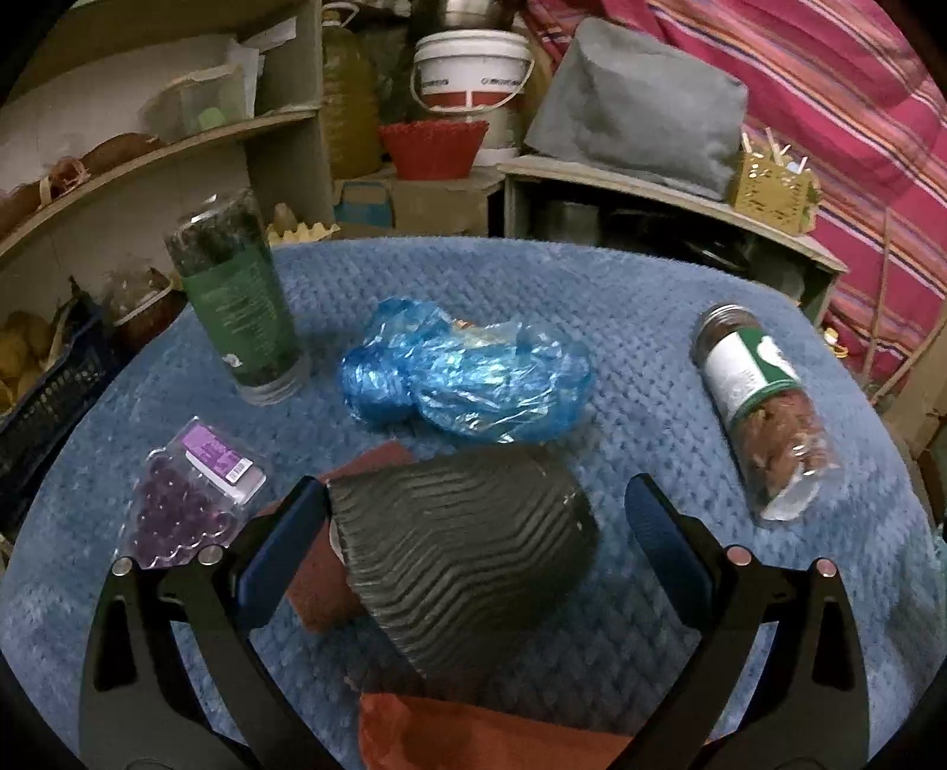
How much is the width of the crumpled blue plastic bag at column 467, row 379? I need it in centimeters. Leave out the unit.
5
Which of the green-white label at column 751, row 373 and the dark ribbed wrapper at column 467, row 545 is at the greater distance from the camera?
green-white label
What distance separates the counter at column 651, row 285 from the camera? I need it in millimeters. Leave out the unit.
315
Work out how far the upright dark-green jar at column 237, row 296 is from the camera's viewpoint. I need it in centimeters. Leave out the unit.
16
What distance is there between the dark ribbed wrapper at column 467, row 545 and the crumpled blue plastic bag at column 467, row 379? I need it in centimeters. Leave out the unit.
8
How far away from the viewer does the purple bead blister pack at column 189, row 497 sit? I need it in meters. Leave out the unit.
0.15
